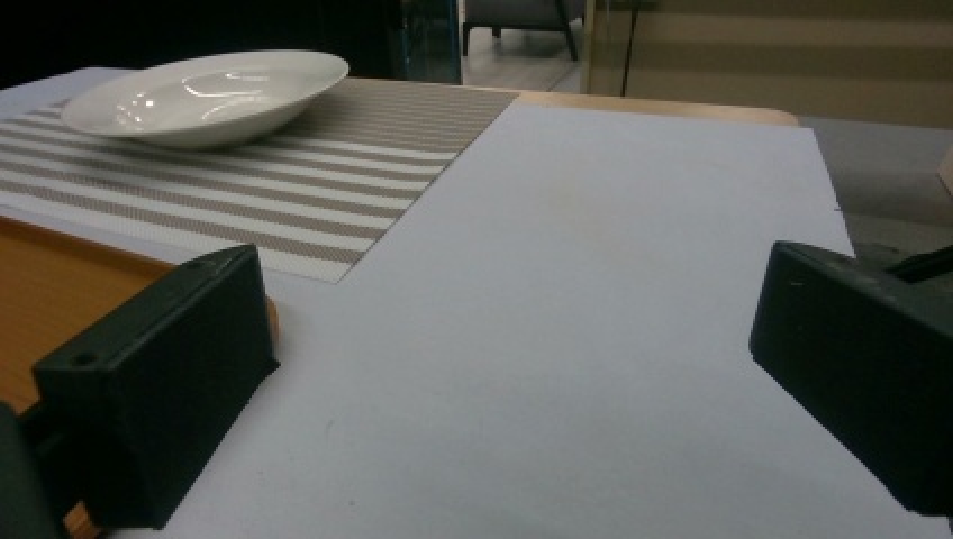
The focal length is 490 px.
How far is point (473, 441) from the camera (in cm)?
16.0
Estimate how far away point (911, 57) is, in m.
1.20
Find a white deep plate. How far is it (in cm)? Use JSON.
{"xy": [207, 95], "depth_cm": 44.8}
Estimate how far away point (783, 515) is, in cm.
13.4
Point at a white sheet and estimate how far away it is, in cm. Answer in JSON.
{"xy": [607, 279], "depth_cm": 22.3}
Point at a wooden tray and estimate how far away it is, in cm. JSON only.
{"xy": [57, 279], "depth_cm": 23.8}
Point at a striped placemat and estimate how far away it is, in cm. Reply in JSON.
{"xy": [338, 169], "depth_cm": 33.4}
